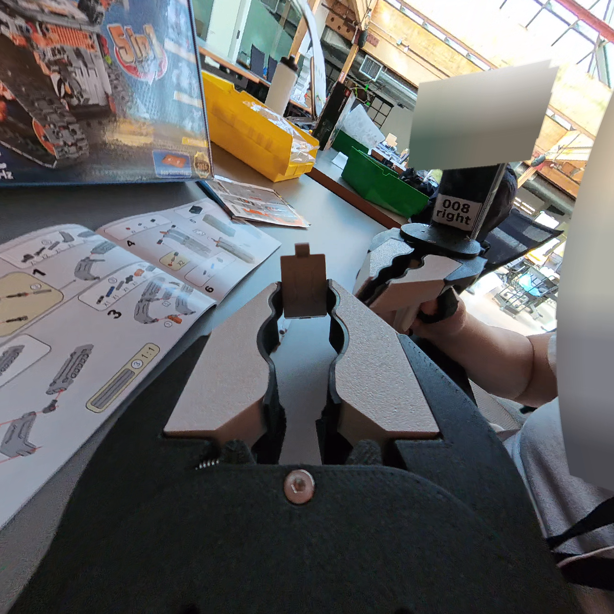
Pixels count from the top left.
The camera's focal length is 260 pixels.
Q1. How far is the point at (52, 120) from where the picture was taken?
A1. The point at (52, 120) sits about 19.8 cm away.

Q2. What's the distance to the point at (447, 431) from the camera position?
A2. Roughly 6.3 cm.

Q3. Which sits in front relative to the camera, the point at (35, 116) or the point at (151, 42)?
A3. The nearer one is the point at (35, 116).

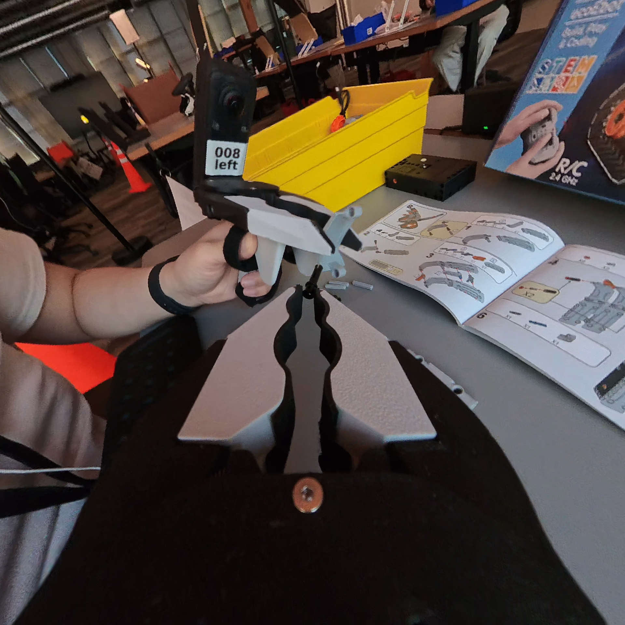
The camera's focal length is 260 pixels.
Q4. How far is the point at (473, 83) from where the picture was taken?
A4. The point at (473, 83) sits about 184.3 cm away.

Q5. What's the distance to the point at (83, 259) from the camera position?
A5. Roughly 283.9 cm.

Q6. Which sits in front relative to the camera, the point at (147, 210) or the point at (553, 461)?
A6. The nearer one is the point at (553, 461).

